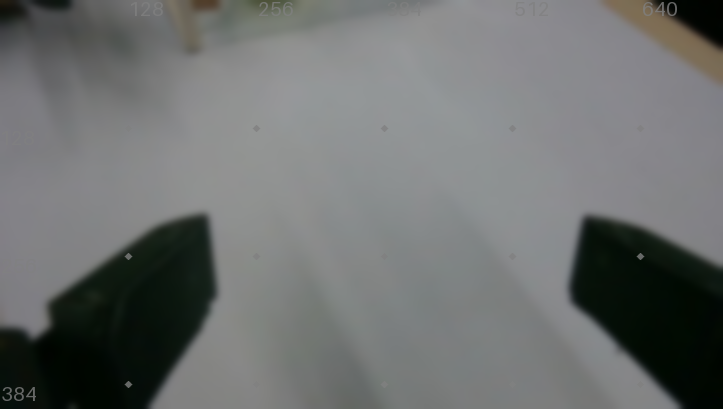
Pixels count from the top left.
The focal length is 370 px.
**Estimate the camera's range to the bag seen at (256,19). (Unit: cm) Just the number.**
29.5

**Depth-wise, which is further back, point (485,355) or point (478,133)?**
point (478,133)

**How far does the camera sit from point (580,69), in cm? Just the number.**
29.9

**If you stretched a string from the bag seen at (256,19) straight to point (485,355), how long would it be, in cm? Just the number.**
28.8

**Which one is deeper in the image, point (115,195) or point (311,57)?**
point (311,57)

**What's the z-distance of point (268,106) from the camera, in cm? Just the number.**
25.0

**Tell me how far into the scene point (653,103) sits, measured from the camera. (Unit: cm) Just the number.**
28.6

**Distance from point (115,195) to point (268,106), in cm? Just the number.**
10.6

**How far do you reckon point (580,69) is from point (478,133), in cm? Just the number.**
12.4

